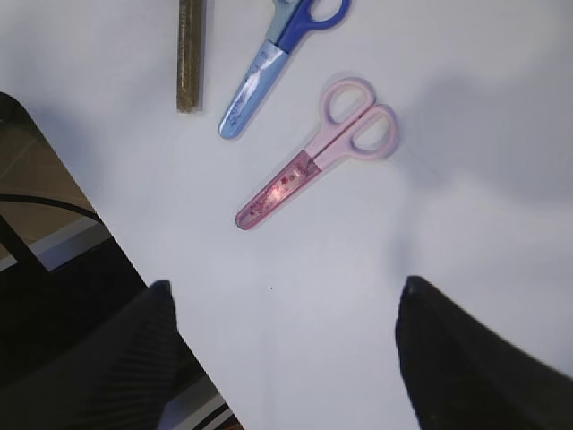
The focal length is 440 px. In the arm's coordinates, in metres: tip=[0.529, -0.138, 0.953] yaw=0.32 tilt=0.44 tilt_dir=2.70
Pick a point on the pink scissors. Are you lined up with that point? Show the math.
Pink scissors: at (331, 148)
Spot straight below the gripper: (362, 206)
Error right in the image ≈ -0.021 m
Error up in the image ≈ 0.036 m
Image right, in the arm's axes = (cos(yaw), sin(yaw)) = (cos(0.32), sin(0.32)) = (0.949, 0.315)
Image up, in the arm's axes = (-sin(yaw), cos(yaw)) = (-0.315, 0.949)
Move = error right × image right + error up × image up = -0.021 × (0.949, 0.315) + 0.036 × (-0.315, 0.949) = (-0.031, 0.028) m
Goal = tip + move = (0.529, -0.138) + (-0.031, 0.028) = (0.498, -0.110) m
Length of the move = √((-0.031)² + 0.028²) = 0.042 m
Lined up (within 0.02 m)? 0.042 ≥ 0.02, so no
